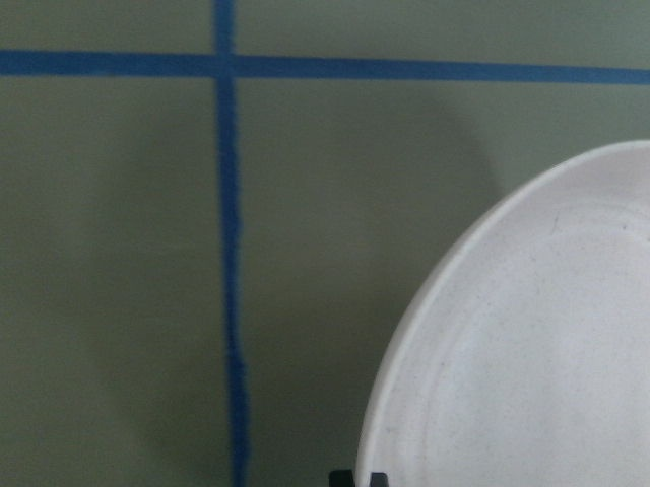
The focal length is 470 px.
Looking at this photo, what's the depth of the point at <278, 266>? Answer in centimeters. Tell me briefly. The distance between the lens and the point at <278, 266> is 22.2 cm.
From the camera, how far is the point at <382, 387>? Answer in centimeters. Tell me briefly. The point at <382, 387> is at a depth of 13.5 cm.
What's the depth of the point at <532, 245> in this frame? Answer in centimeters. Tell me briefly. The point at <532, 245> appears at a camera distance of 18.7 cm.
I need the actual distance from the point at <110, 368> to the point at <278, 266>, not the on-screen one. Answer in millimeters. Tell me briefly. The Euclidean distance from the point at <110, 368> to the point at <278, 266> measures 84 mm.
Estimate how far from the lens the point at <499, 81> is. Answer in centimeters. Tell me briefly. The distance between the lens and the point at <499, 81> is 25.3 cm.
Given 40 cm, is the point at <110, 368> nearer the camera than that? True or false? True.
